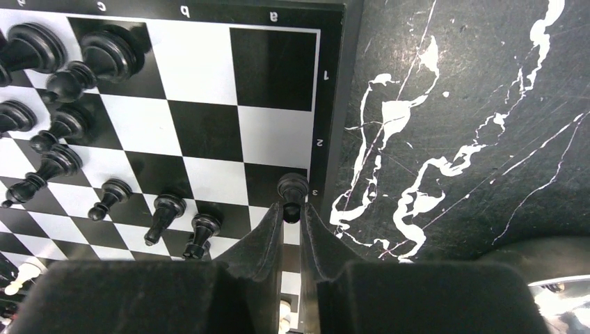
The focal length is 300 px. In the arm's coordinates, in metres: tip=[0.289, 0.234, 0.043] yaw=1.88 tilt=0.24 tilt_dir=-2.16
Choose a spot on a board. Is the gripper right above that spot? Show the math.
Board: at (216, 122)
Going straight down, the gripper lands at: (300, 173)
Gap right in the picture ≈ -0.036 m
Gap up in the picture ≈ 0.041 m
Picture right, in the arm's axes = (cos(yaw), sin(yaw)) = (cos(1.88), sin(1.88)) = (-0.304, 0.953)
Picture up, in the arm's axes = (-sin(yaw), cos(yaw)) = (-0.953, -0.304)
Move = gap right * picture right + gap up * picture up = -0.036 * (-0.304, 0.953) + 0.041 * (-0.953, -0.304) = (-0.028, -0.047) m
New position = tip + move = (0.289, 0.234) + (-0.028, -0.047) = (0.261, 0.187) m
Distance to move = sqrt((-0.028)^2 + (-0.047)^2) = 0.055 m
Lined up (within 0.02 m)? 0.055 >= 0.02, so no
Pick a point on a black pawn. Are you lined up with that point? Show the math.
Black pawn: at (115, 188)
Going straight down, the gripper lands at: (300, 173)
Gap right in the picture ≈ -0.100 m
Gap up in the picture ≈ -0.004 m
Picture right, in the arm's axes = (cos(yaw), sin(yaw)) = (cos(1.88), sin(1.88)) = (-0.304, 0.953)
Picture up, in the arm's axes = (-sin(yaw), cos(yaw)) = (-0.953, -0.304)
Move = gap right * picture right + gap up * picture up = -0.100 * (-0.304, 0.953) + (-0.004) * (-0.953, -0.304) = (0.034, -0.094) m
New position = tip + move = (0.289, 0.234) + (0.034, -0.094) = (0.323, 0.140) m
Distance to move = sqrt(0.034^2 + (-0.094)^2) = 0.100 m
Lined up (within 0.02 m)? 0.100 >= 0.02, so no
